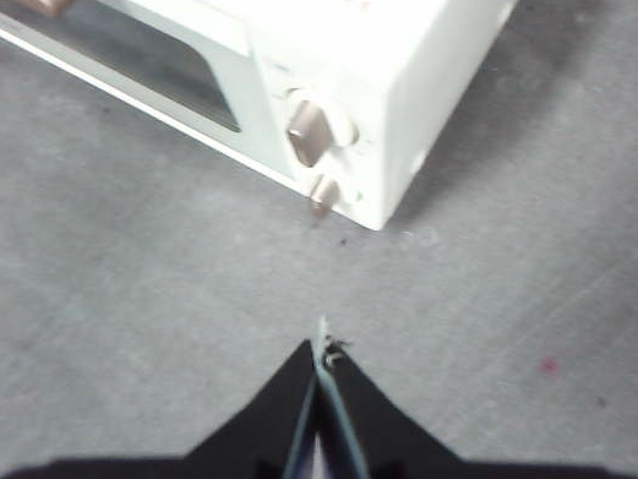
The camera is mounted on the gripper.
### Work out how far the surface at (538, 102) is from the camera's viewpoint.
About 40.9 centimeters.

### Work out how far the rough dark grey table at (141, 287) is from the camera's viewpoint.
About 39.3 centimeters.

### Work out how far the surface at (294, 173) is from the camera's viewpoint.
About 34.1 centimeters.

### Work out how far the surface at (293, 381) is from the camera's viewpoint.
About 10.4 centimeters.

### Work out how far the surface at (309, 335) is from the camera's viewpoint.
About 37.4 centimeters.

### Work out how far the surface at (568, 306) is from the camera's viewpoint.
About 36.4 centimeters.

